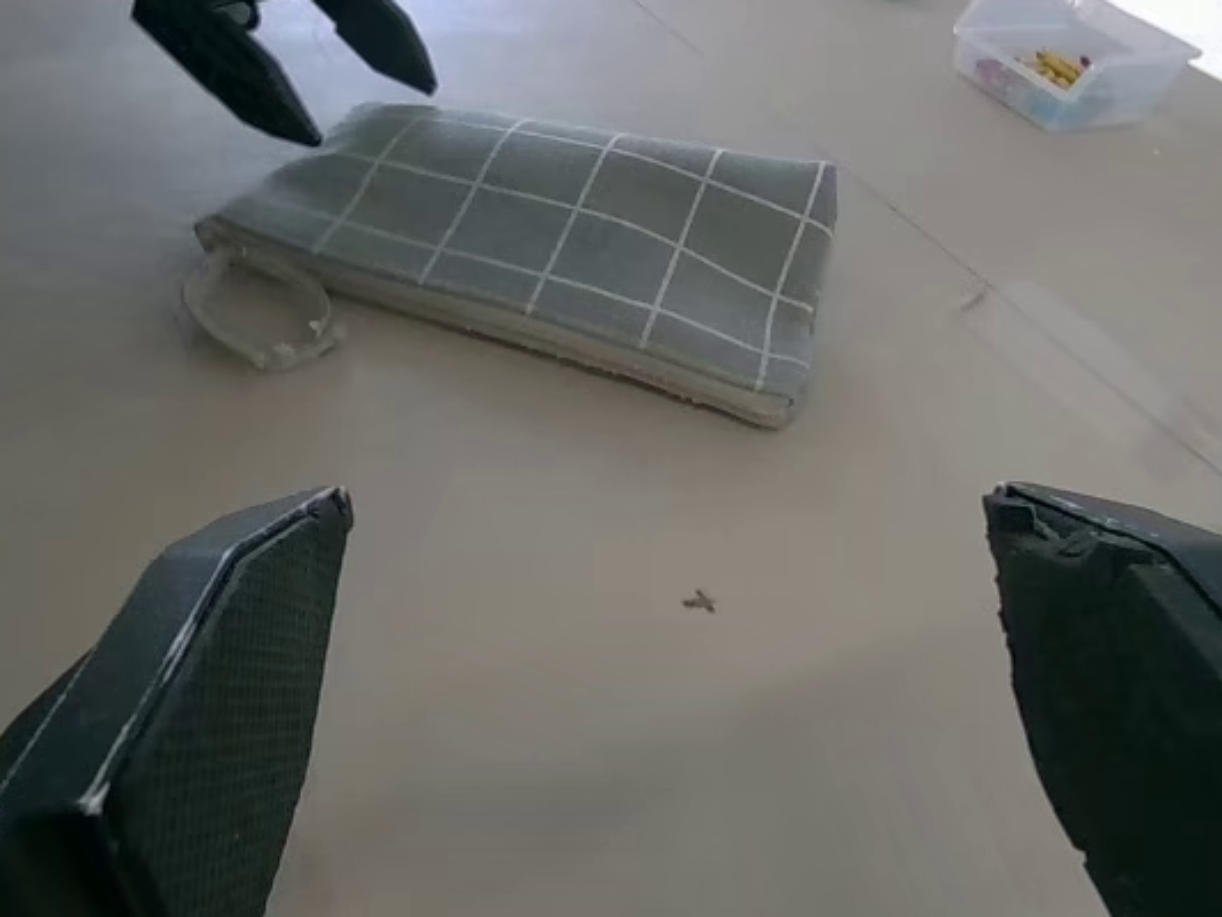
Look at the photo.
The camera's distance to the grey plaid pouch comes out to 33.3 centimetres.
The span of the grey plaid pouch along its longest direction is 22.2 centimetres.
